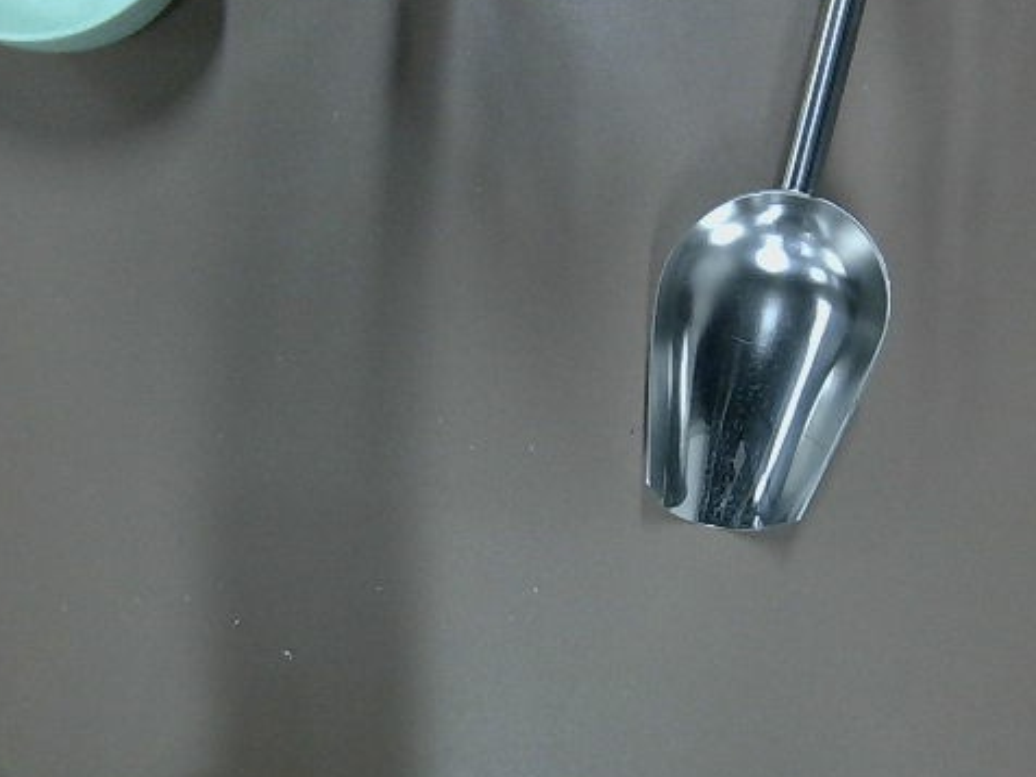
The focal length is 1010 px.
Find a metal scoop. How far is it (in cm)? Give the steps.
Position in the image: (771, 305)
Edges: (706, 216), (890, 289)
Apparent size = √((890 − 706)² + (289 − 216)²) = 198 px
Real size ≈ 8.4 cm
Depth = focal length × real size / apparent size = 1010 × 8.4 / 198 = 42.8 cm
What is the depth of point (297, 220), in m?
0.46
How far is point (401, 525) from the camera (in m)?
0.46
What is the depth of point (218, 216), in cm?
45.7
